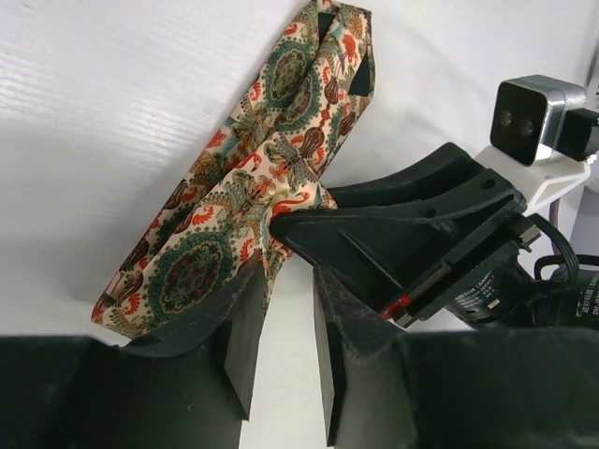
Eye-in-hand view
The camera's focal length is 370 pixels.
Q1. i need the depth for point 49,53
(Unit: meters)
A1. It's about 0.145 meters away.

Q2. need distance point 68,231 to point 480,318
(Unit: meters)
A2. Around 0.243 meters.

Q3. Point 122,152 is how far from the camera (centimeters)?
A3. Its depth is about 16.9 centimeters.

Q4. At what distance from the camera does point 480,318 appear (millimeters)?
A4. I'd say 241 millimeters.

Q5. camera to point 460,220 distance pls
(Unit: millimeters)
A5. The depth is 196 millimeters.

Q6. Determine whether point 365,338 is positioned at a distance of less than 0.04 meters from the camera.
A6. No.

